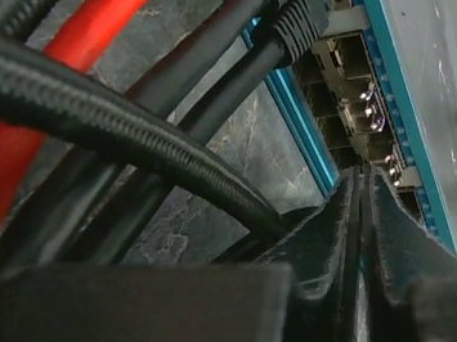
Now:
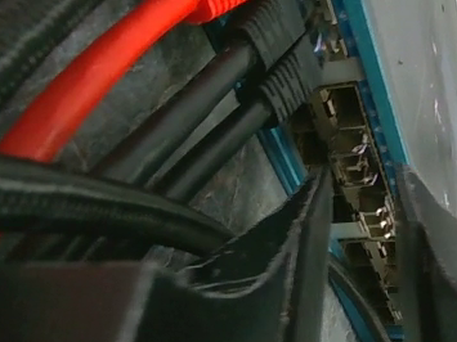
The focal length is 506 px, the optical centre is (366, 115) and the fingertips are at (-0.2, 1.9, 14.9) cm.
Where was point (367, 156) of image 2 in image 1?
[374, 103]
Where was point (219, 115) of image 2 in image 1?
[228, 61]
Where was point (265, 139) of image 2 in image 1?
[276, 90]
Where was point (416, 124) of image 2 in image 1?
[421, 77]
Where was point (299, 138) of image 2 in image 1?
[308, 90]
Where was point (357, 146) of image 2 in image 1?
[364, 93]
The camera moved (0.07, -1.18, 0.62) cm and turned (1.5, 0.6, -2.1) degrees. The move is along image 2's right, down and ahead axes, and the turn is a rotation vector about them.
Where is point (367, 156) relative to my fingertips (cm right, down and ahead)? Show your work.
In image 1: (374, 103)
Lens distortion: small
With the camera's turn undone = (374, 103) rotated by (-1.5, -0.6, 2.1) degrees = (369, 116)
Shift in y = 116 - 156 = -40 px
Pixels from centre = 116 - 115 = 1 px
Depth = (focal length * move down - pixels from centre * move ahead) / shift = (506 * (-1.18) - 1 * 0.62) / (-40) = (-597.08 - 0.62) / (-40) = -597.7 / (-40) = 14.9 cm
Right of the camera = (x - centre x) * depth / focal length = (367 - 366) * 14.9 / 506 = 0.0 cm
Down from the camera = (y - centre y) * depth / focal length = (156 - 115) * 14.9 / 506 = 1.2 cm
From the fingertips = (right, down, depth) - fingertips = (0.0, 1.2, 14.9) - (-0.2, 1.9, 14.9) = (0.2, -0.7, 0.0) cm
Would closing now pinch that exact spot? yes
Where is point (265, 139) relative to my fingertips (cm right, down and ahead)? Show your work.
In image 1: (276, 90)
Lens distortion: small
With the camera's turn undone = (276, 90) rotated by (-1.5, -0.6, 2.1) degrees = (271, 100)
Shift in y = 100 - 139 = -39 px
Pixels from centre = 100 - 115 = -15 px
Depth = (focal length * move down - pixels from centre * move ahead) / shift = (506 * (-1.18) - (-15) * 0.62) / (-39) = (-597.08 - (-9.3)) / (-39) = -587.78 / (-39) = 15.1 cm
Right of the camera = (x - centre x) * depth / focal length = (265 - 366) * 15.1 / 506 = -3.0 cm
Down from the camera = (y - centre y) * depth / focal length = (139 - 115) * 15.1 / 506 = 0.7 cm
From the fingertips = (right, down, depth) - fingertips = (-3.0, 0.7, 15.1) - (-0.2, 1.9, 14.9) = (-2.8, -1.2, 0.2) cm
Would closing now pinch that exact spot? maybe
